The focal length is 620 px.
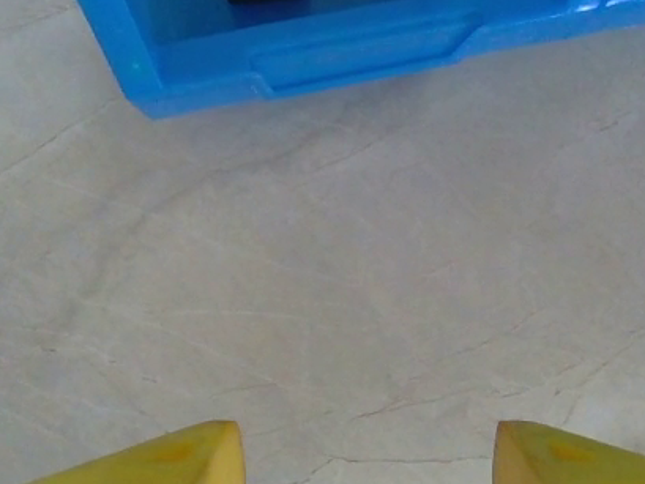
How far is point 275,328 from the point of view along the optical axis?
9.50 inches

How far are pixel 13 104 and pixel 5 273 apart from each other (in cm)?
6.4

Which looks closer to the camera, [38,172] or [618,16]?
[618,16]

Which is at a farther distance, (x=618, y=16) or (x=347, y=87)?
(x=347, y=87)

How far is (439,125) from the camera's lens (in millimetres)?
245

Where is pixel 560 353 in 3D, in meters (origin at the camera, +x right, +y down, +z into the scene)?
(0.096, 0.045, 0.244)

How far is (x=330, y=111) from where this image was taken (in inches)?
9.59

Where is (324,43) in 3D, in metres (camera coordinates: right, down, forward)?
(0.001, -0.061, 0.189)

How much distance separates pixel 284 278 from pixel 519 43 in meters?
0.123

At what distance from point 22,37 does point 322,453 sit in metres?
0.197

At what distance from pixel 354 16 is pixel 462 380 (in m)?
0.143

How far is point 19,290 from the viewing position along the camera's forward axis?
23.9cm

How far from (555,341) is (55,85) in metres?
0.220

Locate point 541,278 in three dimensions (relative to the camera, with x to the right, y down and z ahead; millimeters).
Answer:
(88, 15, 244)

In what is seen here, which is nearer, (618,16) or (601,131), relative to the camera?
(618,16)

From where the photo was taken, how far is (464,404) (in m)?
0.242

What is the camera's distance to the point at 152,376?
24.0 centimetres

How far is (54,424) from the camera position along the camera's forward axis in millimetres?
239

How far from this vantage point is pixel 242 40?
0.188 metres

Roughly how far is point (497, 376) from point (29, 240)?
188 millimetres

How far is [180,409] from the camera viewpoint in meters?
0.240
